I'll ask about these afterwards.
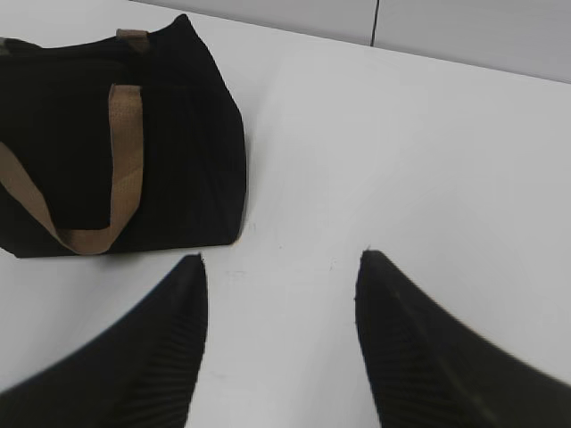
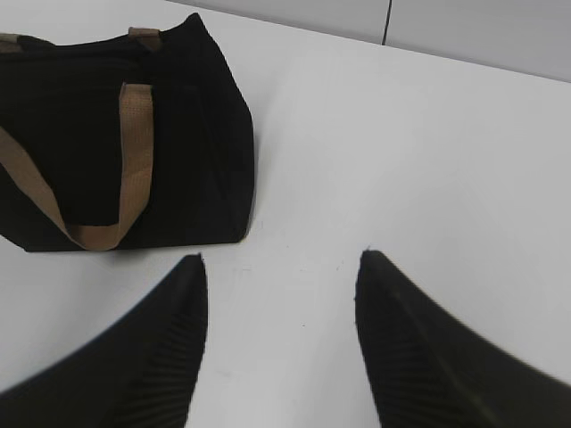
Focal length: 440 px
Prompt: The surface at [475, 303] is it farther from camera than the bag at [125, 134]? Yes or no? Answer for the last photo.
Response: Yes

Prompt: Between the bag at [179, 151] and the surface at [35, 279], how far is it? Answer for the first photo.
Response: ~23.7 centimeters

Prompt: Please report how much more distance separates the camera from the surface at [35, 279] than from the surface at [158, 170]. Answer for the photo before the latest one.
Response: Around 8.2 centimeters deeper.

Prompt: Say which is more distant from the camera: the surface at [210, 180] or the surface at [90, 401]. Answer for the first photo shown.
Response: The surface at [210, 180] is the more distant one.

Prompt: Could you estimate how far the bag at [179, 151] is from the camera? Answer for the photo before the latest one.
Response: Somewhere near 37.4 centimeters.

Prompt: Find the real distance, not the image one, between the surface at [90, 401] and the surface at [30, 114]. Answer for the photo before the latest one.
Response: It comes to 35.3 centimeters.

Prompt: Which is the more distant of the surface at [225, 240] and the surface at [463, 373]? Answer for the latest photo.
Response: It's the surface at [225, 240].

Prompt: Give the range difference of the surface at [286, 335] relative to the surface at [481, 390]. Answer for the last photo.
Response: 35.7 centimeters farther.

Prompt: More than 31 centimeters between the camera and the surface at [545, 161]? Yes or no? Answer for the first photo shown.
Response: Yes

